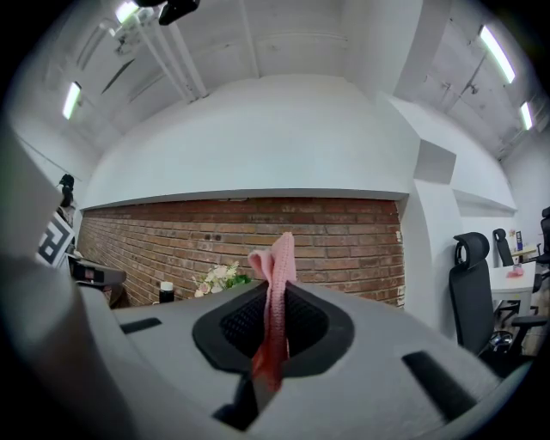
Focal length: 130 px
Question: How far is the spot at pixel x=176, y=216 from me, looking through this camera?
(a) 17.0 inches
(b) 30.3 inches
Answer: (b) 30.3 inches

Question: What is the depth separation between the spot at pixel x=373, y=260 and the spot at pixel x=167, y=256, the farther of the two?
(a) 2.2 inches
(b) 4.7 inches
(c) 22.2 inches
(d) 10.2 inches
Answer: (b) 4.7 inches

Question: Does the gap between the lens and the spot at pixel x=365, y=272 exceed 40 inches?
(a) No
(b) Yes
Answer: (a) No

Question: Which one is closer up, the spot at pixel x=277, y=238 or the spot at pixel x=198, y=204?
(a) the spot at pixel x=277, y=238
(b) the spot at pixel x=198, y=204
Answer: (a) the spot at pixel x=277, y=238

Question: In this photo, does the spot at pixel x=369, y=126 lie less than 10 inches from the point the shot was taken from?
(a) No
(b) Yes
Answer: (a) No

Question: How much is the distance from the spot at pixel x=365, y=272 to the spot at pixel x=373, y=260?
(a) 3.0 inches
(b) 1.5 inches
(c) 2.1 inches
Answer: (a) 3.0 inches

Question: What's the length of the vector from the spot at pixel x=176, y=216 to the spot at pixel x=277, y=238?
(a) 8.3 inches
(b) 4.5 inches
(c) 15.4 inches
(d) 28.3 inches
Answer: (d) 28.3 inches

